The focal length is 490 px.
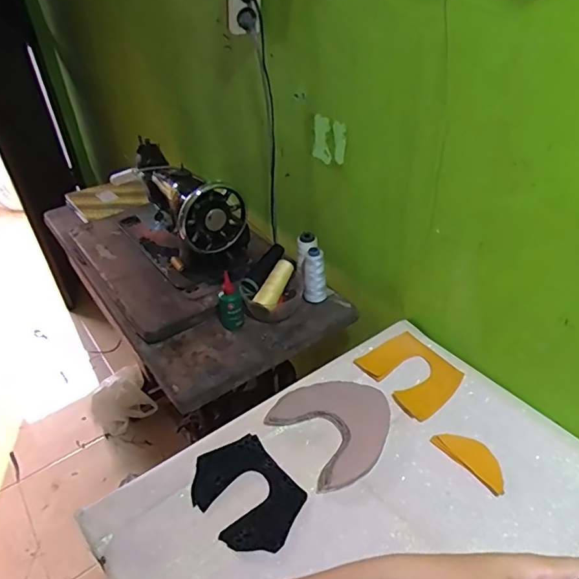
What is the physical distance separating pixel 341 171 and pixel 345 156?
0.099 feet

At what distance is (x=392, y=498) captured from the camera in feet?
2.11

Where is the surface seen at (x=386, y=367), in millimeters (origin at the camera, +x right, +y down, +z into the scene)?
(162, 131, 817)

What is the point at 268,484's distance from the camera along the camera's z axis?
67.2 centimetres

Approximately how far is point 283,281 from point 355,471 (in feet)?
1.31

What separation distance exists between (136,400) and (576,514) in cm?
132.9

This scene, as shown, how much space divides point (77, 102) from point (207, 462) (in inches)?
71.40

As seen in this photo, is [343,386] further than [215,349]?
No

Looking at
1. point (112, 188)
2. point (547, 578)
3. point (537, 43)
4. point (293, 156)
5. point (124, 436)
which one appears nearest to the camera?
point (547, 578)

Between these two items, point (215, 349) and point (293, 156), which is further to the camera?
point (293, 156)

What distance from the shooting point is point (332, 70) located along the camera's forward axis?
0.82m

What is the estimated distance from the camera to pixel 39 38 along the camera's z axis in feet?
5.63

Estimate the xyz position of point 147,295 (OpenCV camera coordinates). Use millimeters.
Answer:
(-287, 13, 999)

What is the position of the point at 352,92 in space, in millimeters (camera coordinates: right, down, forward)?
(103, -320, 808)

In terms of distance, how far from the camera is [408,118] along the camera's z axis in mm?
719

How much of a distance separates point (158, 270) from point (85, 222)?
1.255 ft

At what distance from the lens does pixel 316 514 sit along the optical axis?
63.1 centimetres

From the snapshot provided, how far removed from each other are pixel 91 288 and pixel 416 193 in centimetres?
74.3

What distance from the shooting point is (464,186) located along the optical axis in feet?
2.27

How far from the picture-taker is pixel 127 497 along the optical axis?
25.91 inches

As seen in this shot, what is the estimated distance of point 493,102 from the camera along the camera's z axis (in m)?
0.61

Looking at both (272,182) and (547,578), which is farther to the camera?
(272,182)

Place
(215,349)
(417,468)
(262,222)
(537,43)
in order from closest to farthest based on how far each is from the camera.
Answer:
1. (537,43)
2. (417,468)
3. (215,349)
4. (262,222)
